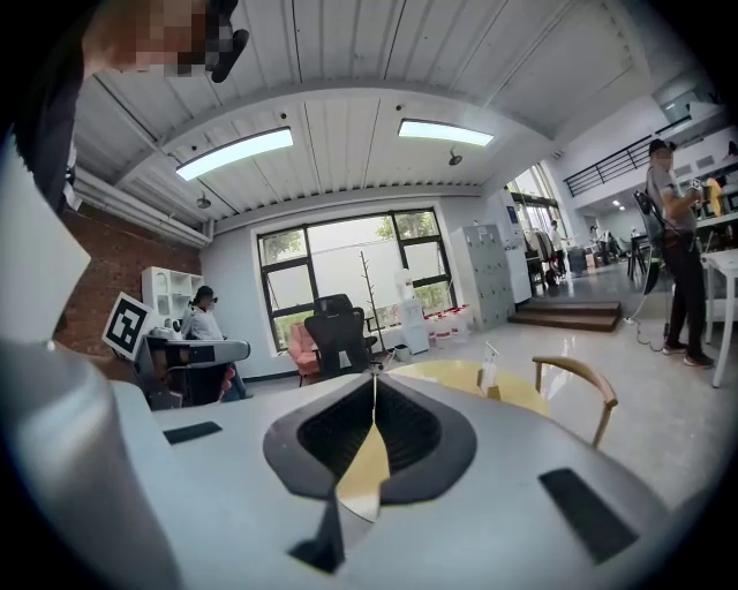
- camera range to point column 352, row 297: 3.17 m
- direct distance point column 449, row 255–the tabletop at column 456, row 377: 3.24 m
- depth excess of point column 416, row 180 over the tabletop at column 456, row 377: 2.37 m
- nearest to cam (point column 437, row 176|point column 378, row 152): point column 378, row 152
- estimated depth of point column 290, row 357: 2.72 m
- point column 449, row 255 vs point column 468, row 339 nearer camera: point column 468, row 339
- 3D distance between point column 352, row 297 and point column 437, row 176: 2.81 m
